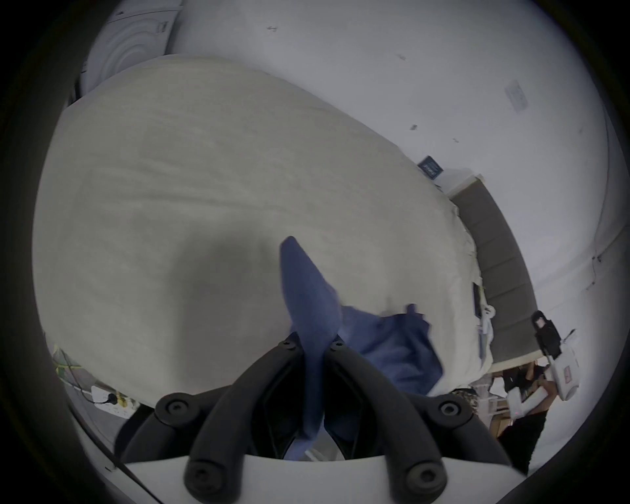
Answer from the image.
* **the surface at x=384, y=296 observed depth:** 35 cm
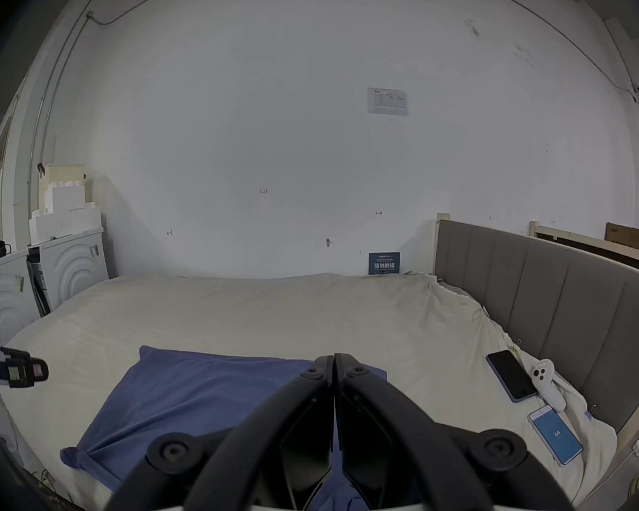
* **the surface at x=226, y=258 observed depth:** 125 cm
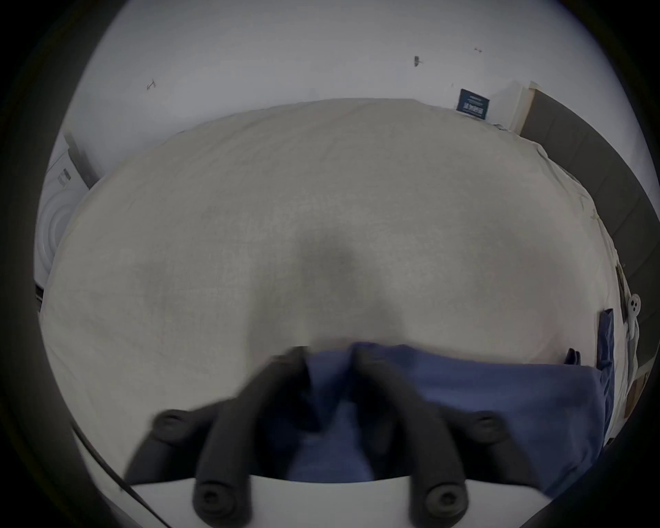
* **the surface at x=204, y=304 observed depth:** 12 cm
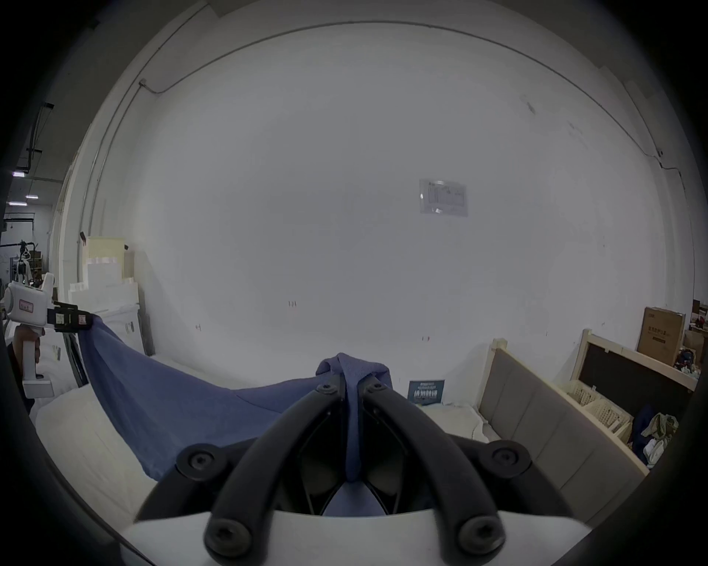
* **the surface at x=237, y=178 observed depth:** 91 cm
